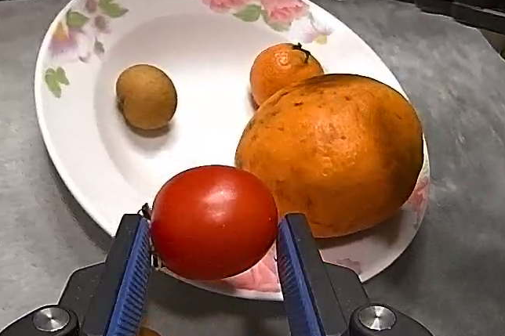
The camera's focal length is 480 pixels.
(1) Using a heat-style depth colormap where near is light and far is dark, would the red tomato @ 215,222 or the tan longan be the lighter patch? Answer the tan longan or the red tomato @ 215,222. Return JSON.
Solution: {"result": "the red tomato"}
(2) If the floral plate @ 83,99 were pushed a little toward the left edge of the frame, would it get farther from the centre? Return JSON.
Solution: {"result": "yes"}
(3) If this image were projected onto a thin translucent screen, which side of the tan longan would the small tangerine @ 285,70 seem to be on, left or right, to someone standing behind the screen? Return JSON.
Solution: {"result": "left"}
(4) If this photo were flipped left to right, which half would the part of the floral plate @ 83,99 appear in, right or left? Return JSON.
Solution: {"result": "right"}
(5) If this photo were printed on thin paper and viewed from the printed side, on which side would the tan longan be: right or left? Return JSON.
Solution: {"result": "left"}
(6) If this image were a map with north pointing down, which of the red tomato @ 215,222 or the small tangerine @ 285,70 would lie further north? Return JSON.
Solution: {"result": "the red tomato"}
